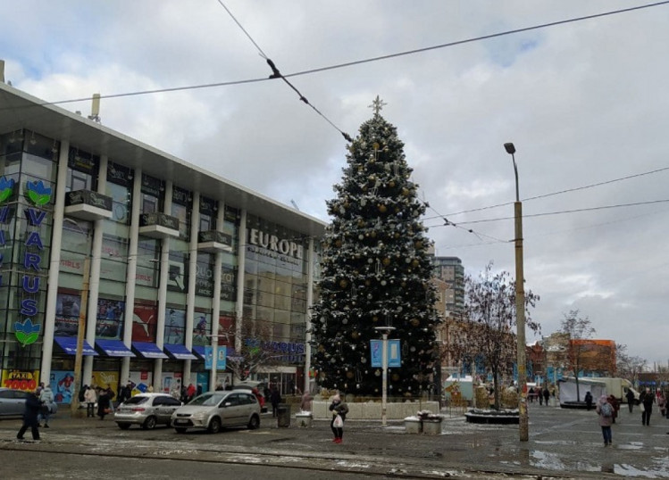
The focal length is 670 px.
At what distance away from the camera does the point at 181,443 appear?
1925cm

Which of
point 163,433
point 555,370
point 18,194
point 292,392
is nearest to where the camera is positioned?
point 163,433

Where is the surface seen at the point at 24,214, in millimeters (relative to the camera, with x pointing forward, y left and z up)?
(40250, 18574, 1526)

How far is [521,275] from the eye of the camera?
21.5 meters

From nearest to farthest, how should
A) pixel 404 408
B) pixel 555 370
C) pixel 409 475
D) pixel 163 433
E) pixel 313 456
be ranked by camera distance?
pixel 409 475
pixel 313 456
pixel 163 433
pixel 404 408
pixel 555 370

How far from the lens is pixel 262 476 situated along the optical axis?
1255 cm

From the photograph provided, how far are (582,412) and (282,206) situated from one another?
30.1 meters

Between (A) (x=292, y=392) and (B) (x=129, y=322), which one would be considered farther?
(A) (x=292, y=392)

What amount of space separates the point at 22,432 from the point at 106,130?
26.7 meters

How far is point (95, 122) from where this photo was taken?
41.9 metres

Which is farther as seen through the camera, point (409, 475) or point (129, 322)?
point (129, 322)

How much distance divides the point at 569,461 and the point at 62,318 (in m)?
34.3

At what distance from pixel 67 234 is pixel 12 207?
4.09 m

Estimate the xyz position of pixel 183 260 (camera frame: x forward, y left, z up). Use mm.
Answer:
(53438, 12010, -1599)

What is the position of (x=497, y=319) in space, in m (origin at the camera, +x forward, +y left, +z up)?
(34.66, -8.43, -4.12)

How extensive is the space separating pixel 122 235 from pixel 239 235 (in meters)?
13.8

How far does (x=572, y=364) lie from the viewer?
196 feet

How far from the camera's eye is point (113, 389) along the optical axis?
150ft

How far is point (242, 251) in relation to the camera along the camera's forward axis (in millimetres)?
59875

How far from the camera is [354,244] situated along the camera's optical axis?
3216cm

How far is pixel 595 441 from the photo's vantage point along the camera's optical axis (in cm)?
2233

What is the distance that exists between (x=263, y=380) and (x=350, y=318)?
31.8 metres

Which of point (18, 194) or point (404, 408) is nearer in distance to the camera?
point (404, 408)
